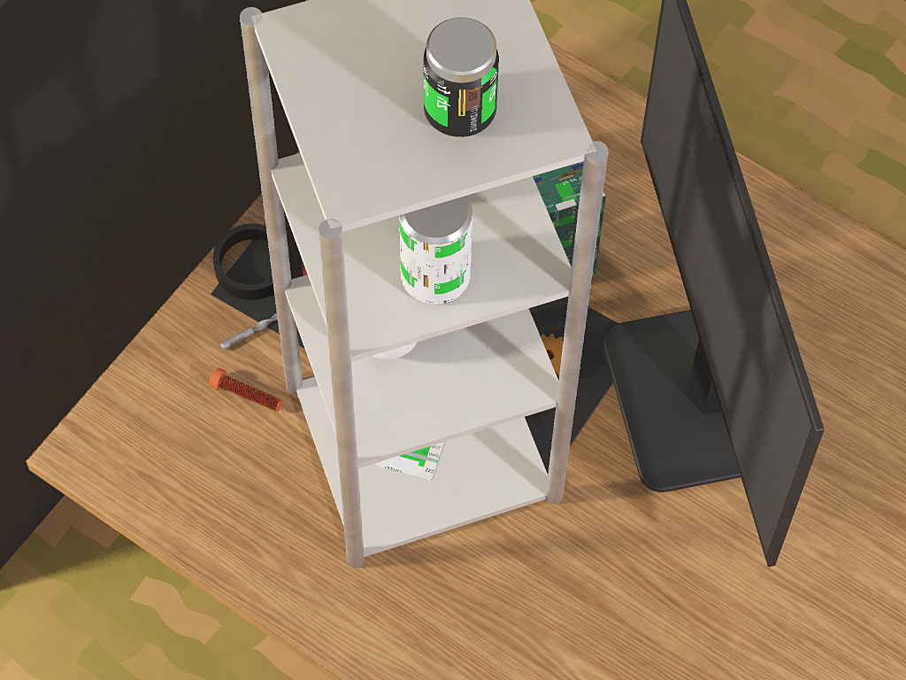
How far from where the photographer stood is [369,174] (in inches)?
75.26

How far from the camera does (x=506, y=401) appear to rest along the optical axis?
7.705 ft

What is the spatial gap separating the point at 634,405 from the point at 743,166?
36.5 cm

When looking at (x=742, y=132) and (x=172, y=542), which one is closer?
(x=172, y=542)

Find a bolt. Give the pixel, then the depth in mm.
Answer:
(243, 390), 2613 mm

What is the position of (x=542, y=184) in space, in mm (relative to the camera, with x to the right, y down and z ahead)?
(101, -175, 2546)

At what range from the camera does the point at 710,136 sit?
2.286 m

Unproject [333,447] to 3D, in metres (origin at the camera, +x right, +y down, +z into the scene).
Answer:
(-0.136, 0.123, 2.587)

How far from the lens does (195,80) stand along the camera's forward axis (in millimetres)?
3032

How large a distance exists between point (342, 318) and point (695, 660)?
0.705 meters

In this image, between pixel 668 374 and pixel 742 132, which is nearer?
pixel 668 374

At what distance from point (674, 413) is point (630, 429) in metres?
0.056

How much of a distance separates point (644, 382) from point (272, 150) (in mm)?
654

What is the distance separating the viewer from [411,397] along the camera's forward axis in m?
2.350

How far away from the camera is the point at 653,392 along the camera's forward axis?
262.4cm

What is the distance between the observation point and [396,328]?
211.6 cm

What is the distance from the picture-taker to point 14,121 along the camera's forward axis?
8.767ft

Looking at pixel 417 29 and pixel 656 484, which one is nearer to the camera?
pixel 417 29
